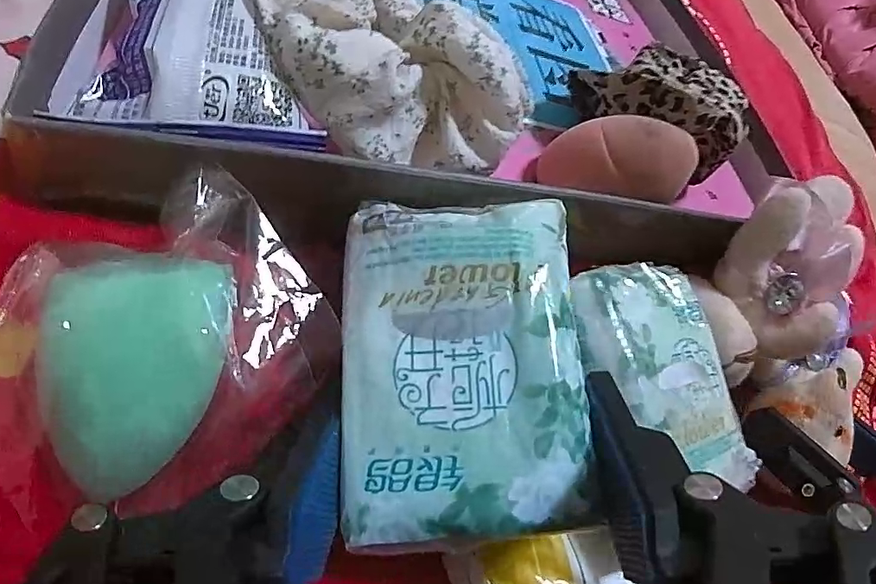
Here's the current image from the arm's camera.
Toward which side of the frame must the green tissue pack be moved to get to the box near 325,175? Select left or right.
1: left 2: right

1

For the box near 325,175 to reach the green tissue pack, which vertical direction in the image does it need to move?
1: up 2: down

2

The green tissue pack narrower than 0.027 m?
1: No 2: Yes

1

